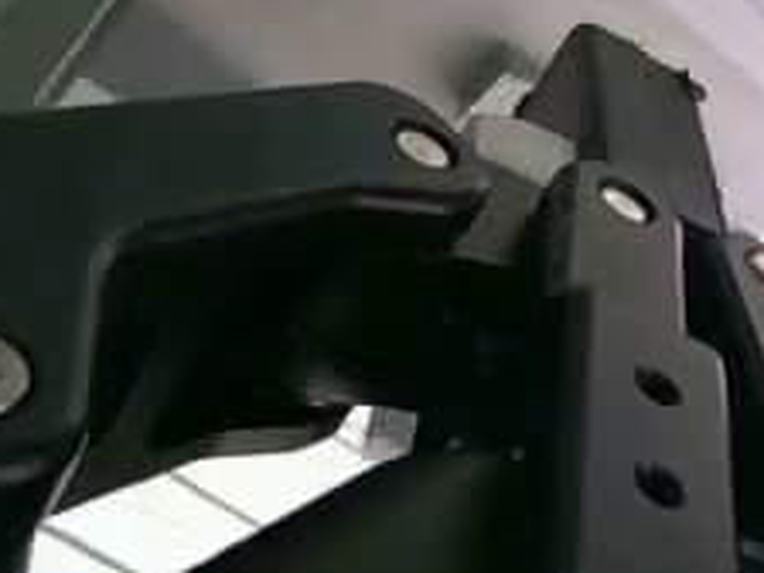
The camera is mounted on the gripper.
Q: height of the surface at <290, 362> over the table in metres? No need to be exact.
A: 0.17
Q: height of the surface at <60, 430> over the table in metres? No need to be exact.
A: 0.20
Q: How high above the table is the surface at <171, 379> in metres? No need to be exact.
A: 0.18
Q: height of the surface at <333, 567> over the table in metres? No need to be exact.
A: 0.20
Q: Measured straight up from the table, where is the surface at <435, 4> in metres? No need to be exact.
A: 0.00
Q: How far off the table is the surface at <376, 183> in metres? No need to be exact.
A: 0.16
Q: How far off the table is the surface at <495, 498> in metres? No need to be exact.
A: 0.19
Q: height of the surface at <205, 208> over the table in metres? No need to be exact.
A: 0.18
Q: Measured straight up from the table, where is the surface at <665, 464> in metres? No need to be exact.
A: 0.19
